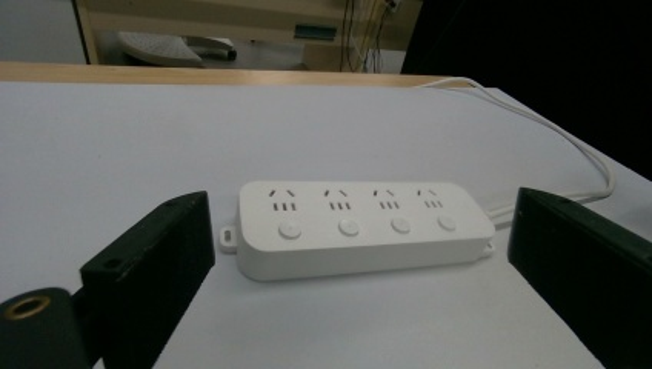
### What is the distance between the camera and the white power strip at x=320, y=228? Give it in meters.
0.228m

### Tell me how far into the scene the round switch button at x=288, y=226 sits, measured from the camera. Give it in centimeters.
22.0cm

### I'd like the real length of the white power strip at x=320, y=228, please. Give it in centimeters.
21.2cm

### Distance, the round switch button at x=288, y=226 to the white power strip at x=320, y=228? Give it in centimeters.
2.3cm

